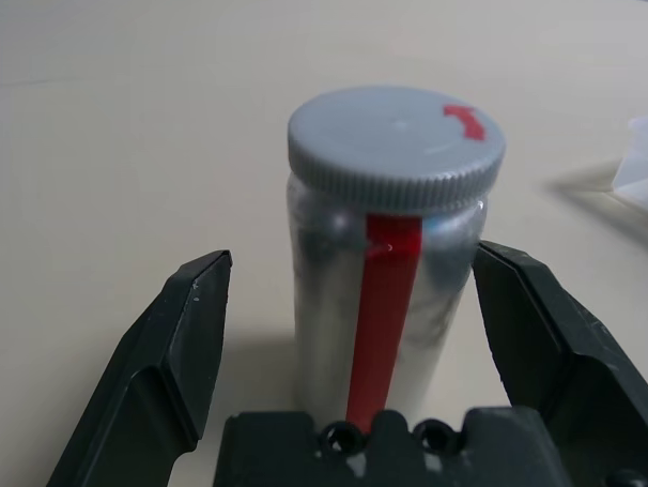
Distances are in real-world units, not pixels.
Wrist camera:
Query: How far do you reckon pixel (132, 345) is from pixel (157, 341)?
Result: roughly 5 mm
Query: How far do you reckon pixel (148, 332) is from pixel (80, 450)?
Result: roughly 24 mm
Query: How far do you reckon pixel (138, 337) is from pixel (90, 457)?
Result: roughly 24 mm
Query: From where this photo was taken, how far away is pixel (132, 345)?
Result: roughly 80 mm
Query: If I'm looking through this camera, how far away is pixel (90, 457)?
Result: roughly 62 mm
